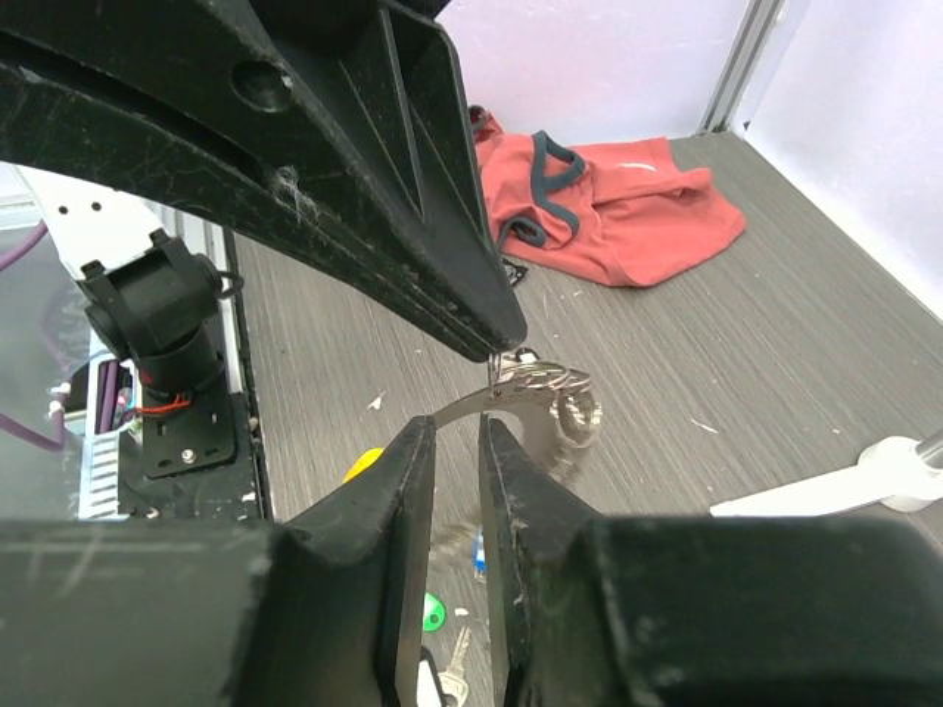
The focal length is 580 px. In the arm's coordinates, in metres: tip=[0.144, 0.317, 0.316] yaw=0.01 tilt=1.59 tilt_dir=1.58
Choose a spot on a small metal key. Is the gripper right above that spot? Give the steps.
Small metal key: pixel (453, 676)
Spot straight below the gripper: (425, 688)
Error right in the picture ≈ 0.018 m
Error up in the picture ≈ 0.007 m
Picture right, in the arm's axes = (cos(yaw), sin(yaw)) = (cos(0.01), sin(0.01)) = (1.000, 0.010)
Picture up, in the arm's axes = (-sin(yaw), cos(yaw)) = (-0.010, 1.000)
Move = error right × picture right + error up × picture up = 0.018 × (1.000, 0.010) + 0.007 × (-0.010, 1.000) = (0.018, 0.007) m
Target = tip + move = (0.144, 0.317) + (0.018, 0.007) = (0.162, 0.324) m
Length of the move = √(0.018² + 0.007²) = 0.019 m
Lined up (within 0.02 m)? 0.019 < 0.02, so yes
